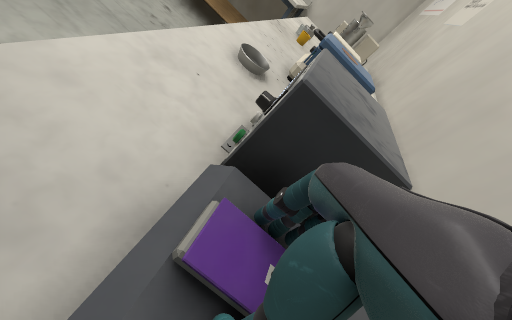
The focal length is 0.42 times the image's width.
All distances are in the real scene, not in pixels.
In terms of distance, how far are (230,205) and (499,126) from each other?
2.634ft

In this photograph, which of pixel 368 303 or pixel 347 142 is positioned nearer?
pixel 368 303

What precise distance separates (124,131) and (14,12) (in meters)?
1.70

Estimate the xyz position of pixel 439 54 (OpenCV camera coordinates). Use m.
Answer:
(0.969, -0.557, 1.190)

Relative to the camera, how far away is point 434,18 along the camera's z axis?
1.69 meters

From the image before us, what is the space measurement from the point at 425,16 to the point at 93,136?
262.1 centimetres

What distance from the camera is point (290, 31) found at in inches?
48.88

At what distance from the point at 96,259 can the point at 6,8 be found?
1840 millimetres

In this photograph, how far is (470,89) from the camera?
0.80 m

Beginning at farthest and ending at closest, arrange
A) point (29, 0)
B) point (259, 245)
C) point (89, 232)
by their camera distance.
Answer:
1. point (29, 0)
2. point (89, 232)
3. point (259, 245)

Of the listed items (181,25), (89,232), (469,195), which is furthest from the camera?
(181,25)

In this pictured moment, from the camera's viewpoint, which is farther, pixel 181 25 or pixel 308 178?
pixel 181 25

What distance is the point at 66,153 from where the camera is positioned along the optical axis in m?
0.23

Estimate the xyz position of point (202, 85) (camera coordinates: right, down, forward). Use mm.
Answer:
(-105, -147, 444)

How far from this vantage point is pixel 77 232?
20.1 cm

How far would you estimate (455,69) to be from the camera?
965 mm

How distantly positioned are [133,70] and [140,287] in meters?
0.34

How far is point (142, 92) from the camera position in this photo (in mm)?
339

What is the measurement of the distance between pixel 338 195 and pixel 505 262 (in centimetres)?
5.1

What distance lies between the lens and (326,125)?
8.82 inches

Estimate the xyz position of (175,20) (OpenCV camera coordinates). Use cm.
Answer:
(-82.2, -142.5, 230.1)

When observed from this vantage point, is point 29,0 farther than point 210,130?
Yes

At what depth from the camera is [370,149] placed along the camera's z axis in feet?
0.73
